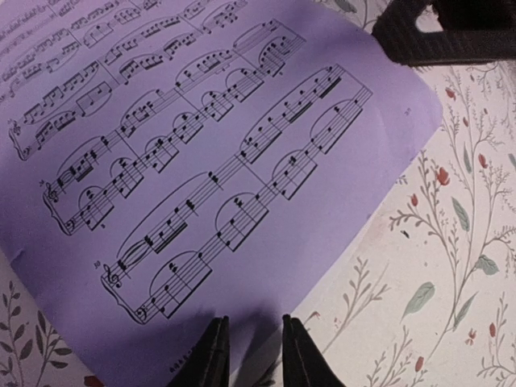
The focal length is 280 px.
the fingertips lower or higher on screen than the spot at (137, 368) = Higher
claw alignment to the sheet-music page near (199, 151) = Left: 2.4 cm and up: 5.2 cm
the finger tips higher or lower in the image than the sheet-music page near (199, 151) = Lower
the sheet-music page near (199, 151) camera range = 11.5 cm
